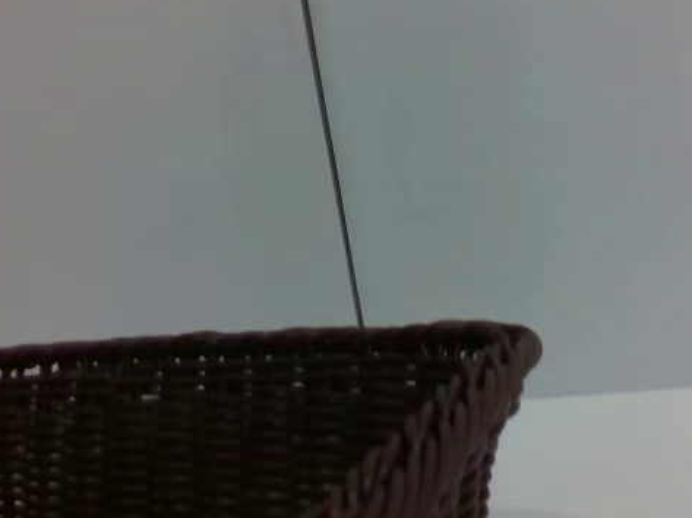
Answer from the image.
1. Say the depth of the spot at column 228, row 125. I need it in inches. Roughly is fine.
About 21 inches
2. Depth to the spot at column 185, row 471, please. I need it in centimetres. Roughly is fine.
About 38 centimetres
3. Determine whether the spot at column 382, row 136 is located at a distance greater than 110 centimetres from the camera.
Nope
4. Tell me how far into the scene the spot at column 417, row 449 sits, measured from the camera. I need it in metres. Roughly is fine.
About 0.20 metres
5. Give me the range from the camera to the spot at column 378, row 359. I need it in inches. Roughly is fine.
About 14 inches
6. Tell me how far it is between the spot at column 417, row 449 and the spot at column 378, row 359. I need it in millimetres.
About 149 millimetres
